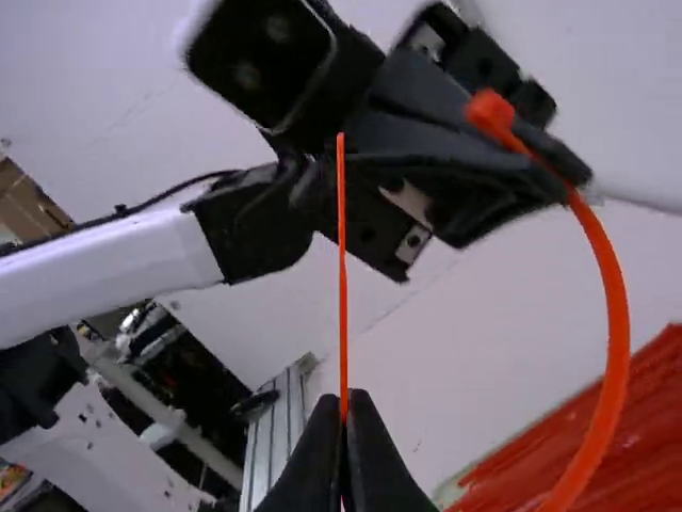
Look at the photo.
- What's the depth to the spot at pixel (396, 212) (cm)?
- about 18 centimetres
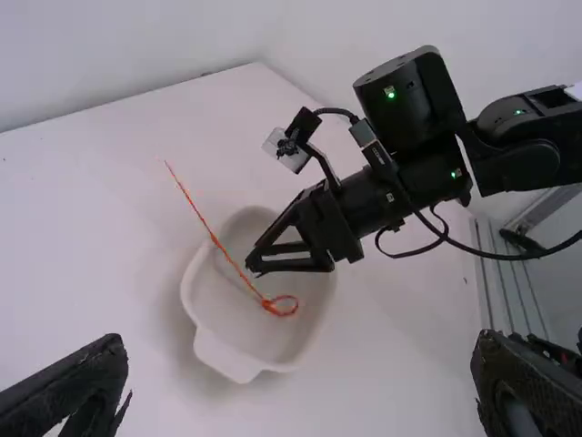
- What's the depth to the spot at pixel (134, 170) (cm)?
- about 44 centimetres
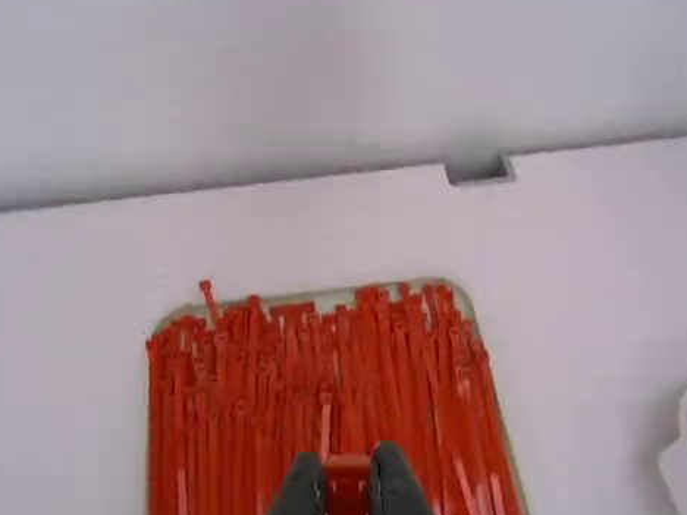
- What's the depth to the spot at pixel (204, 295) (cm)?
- about 47 centimetres
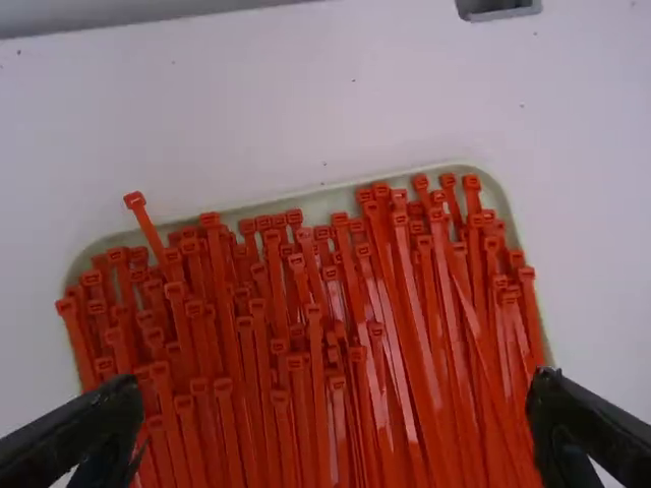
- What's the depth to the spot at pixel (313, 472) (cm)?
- about 21 centimetres
